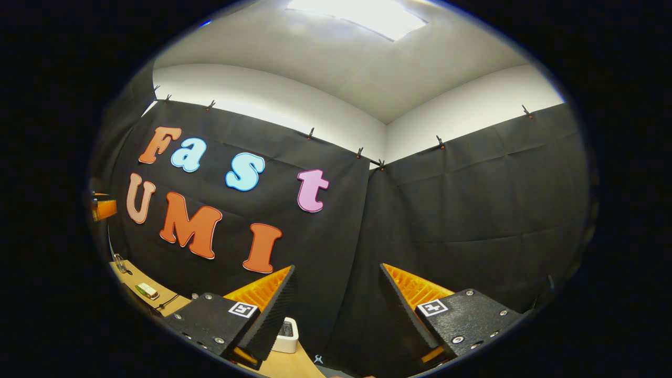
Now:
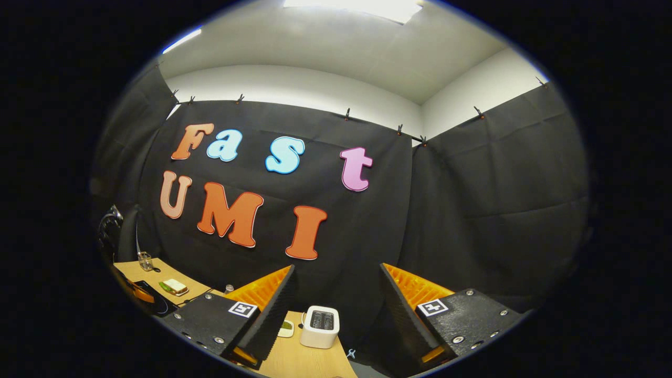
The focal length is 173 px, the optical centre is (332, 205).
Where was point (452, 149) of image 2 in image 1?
[407, 176]
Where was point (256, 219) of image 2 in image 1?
[215, 233]
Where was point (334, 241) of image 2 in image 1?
[287, 259]
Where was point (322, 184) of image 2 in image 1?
[278, 203]
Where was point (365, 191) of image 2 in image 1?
[319, 212]
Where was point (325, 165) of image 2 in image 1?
[283, 185]
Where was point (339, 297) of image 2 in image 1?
[295, 308]
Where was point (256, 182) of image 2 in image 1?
[215, 197]
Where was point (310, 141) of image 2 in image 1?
[270, 160]
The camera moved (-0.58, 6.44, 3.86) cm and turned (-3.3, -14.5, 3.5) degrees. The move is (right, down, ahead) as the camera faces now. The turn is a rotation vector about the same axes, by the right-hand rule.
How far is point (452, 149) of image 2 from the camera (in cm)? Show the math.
In image 1: (407, 176)
Lens distortion: too large to triangulate
Depth by eye ≈ 67.2 cm
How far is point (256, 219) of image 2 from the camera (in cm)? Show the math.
In image 1: (215, 233)
Lens distortion: too large to triangulate
Depth by eye ≈ 73.2 cm
